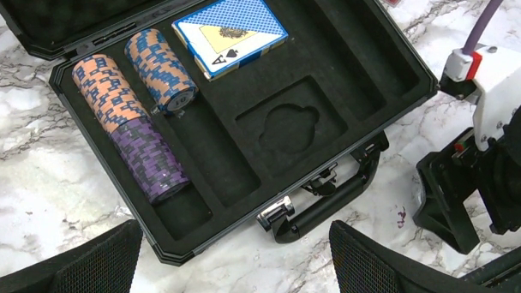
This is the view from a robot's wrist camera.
How far does the hand need to go straight ahead to be even with the blue-backed card deck at (x=234, y=31) in metres? Number only. 0.234
How far does the hand need to go straight ahead to be even with the black case at (x=265, y=129) in metres? Number only. 0.173
do i go right to grab the black case at (x=265, y=129)? (Y/N) Y.
What left-right shift would put the TCP in line with the blue-backed card deck at (x=234, y=31) in metres? Number only. Count right as positive. -0.007
